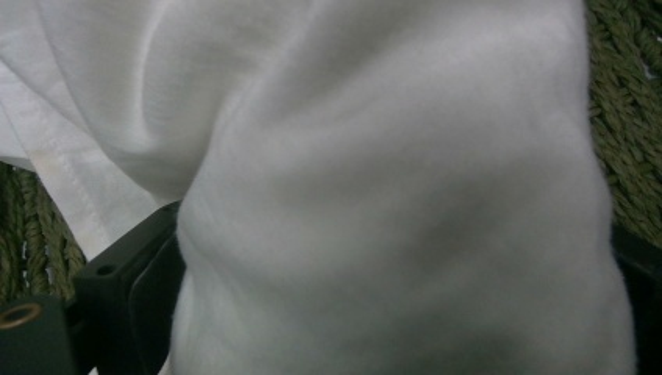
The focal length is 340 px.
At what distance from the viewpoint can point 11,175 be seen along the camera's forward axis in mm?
155

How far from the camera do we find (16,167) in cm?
15.7

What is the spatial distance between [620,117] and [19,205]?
9.58 inches

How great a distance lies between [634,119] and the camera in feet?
0.364

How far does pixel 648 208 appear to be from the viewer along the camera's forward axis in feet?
0.348

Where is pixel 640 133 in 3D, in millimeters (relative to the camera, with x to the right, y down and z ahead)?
(101, -18, 110)

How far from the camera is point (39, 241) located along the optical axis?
0.152 m

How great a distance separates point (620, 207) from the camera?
10.8 cm

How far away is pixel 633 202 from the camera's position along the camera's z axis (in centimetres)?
10.7

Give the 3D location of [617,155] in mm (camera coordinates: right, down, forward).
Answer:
(94, -11, 110)

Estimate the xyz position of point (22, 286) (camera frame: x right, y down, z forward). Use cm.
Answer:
(-13.3, 4.3, 14.5)

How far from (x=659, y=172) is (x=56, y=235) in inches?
9.19

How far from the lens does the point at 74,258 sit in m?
0.145

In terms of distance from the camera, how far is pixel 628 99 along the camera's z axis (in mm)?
112
